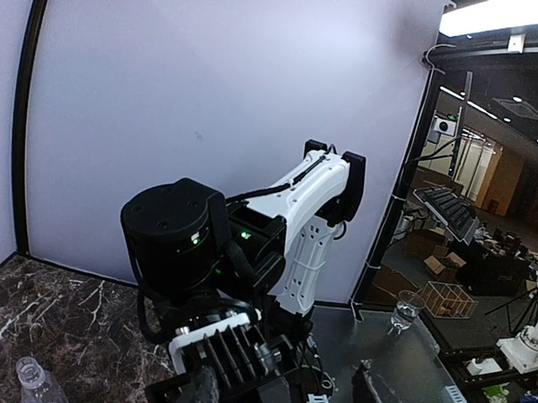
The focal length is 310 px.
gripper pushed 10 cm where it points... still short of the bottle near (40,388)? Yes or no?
No
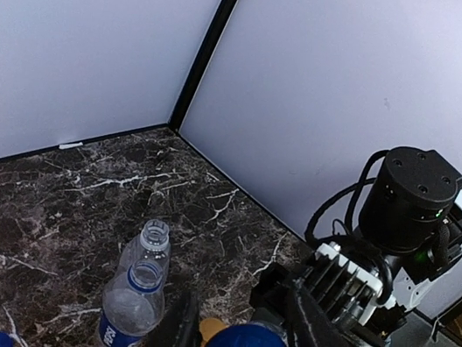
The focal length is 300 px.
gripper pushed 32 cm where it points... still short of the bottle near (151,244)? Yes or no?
No
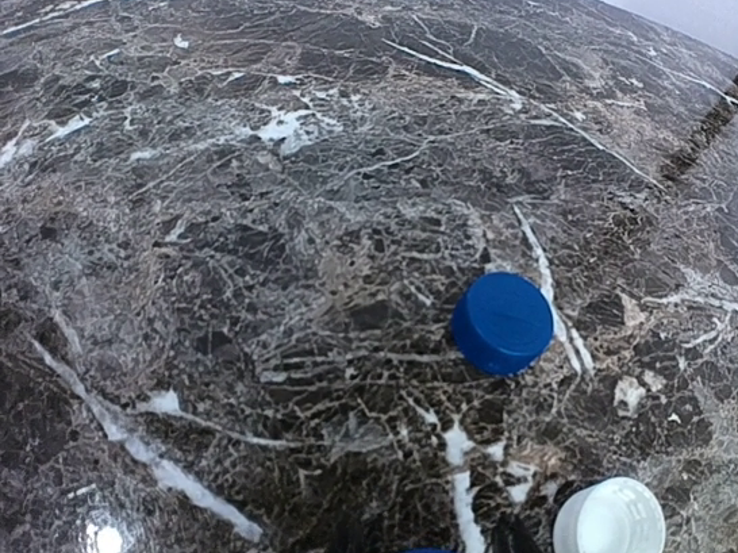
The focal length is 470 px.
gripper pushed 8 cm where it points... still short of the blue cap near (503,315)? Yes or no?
No
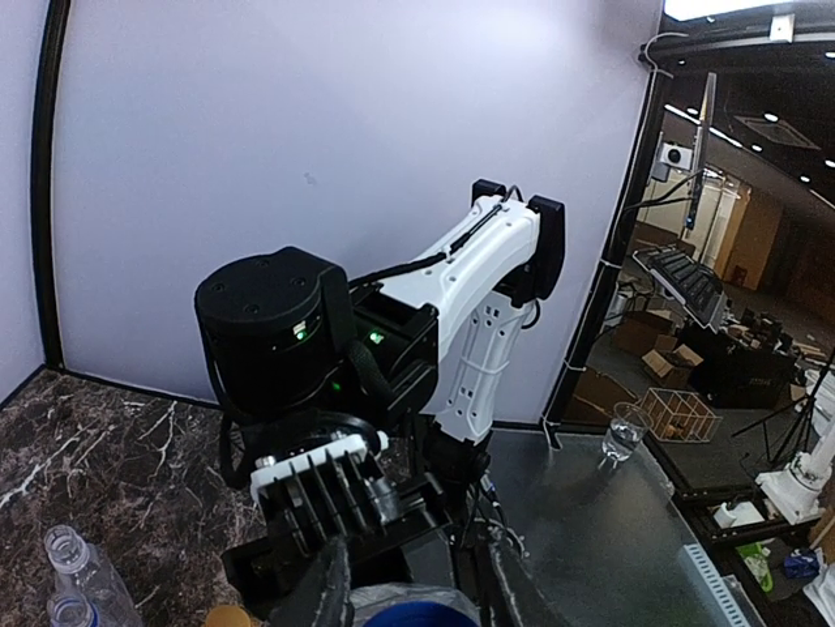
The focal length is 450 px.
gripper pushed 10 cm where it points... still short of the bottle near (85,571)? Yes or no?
No
